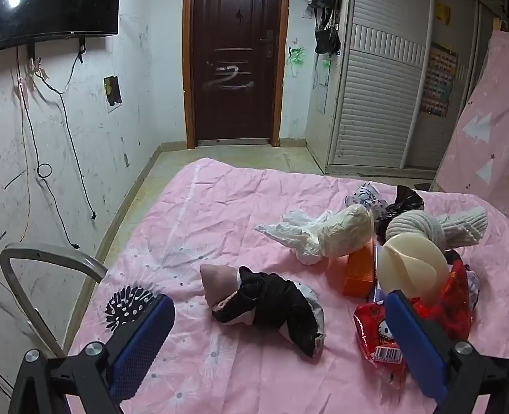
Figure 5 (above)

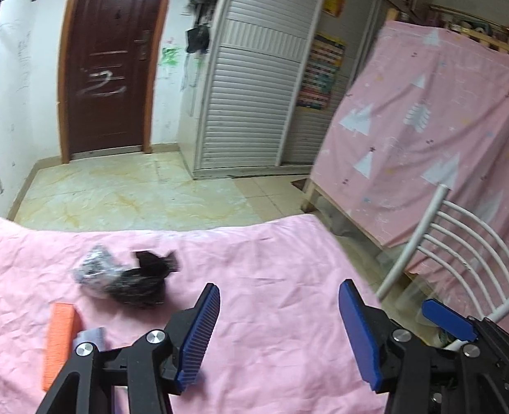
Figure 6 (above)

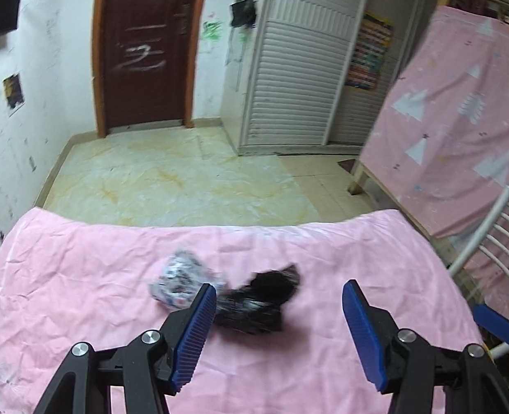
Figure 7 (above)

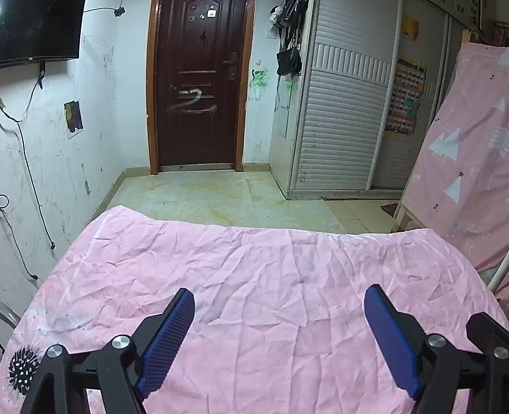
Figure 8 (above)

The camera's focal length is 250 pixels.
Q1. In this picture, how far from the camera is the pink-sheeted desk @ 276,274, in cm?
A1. 27.3

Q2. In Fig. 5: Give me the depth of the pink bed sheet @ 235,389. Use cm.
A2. 13.6

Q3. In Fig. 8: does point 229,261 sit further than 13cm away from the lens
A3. Yes.

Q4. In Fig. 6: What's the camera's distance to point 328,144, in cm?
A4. 156.4

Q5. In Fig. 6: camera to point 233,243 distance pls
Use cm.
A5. 31.7

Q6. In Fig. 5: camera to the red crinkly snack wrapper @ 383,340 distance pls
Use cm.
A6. 14.4

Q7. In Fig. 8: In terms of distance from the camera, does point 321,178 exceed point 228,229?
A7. Yes.

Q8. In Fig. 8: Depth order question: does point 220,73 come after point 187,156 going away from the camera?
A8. No.

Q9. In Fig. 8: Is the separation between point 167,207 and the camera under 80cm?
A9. No.

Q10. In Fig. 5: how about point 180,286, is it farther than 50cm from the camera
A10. No.

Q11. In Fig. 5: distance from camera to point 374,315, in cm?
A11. 15.7

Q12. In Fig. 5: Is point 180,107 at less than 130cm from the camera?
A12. No.

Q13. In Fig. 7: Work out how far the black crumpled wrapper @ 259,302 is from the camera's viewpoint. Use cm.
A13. 17.2

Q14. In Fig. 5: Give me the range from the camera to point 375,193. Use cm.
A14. 29.4

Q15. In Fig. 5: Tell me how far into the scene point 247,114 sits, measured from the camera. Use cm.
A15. 231.5

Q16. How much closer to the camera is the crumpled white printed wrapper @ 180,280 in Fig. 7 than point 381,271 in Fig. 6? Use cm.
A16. 106.8

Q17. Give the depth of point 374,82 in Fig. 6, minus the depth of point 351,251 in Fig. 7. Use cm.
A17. 101.6

